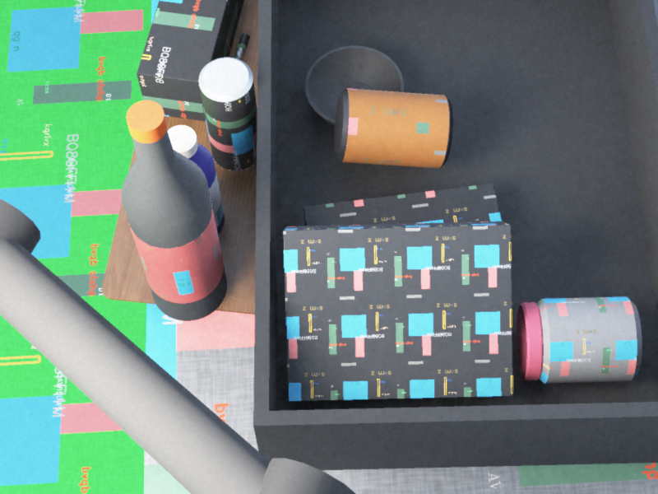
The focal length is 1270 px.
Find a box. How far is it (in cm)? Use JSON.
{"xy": [398, 310], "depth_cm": 115.2}
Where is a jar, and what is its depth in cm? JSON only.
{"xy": [579, 340], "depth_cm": 115.2}
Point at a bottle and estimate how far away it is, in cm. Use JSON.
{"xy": [172, 221], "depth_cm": 108.9}
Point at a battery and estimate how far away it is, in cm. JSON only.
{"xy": [242, 47], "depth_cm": 140.4}
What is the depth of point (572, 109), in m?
1.364
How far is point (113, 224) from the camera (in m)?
2.131
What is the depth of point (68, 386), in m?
1.992
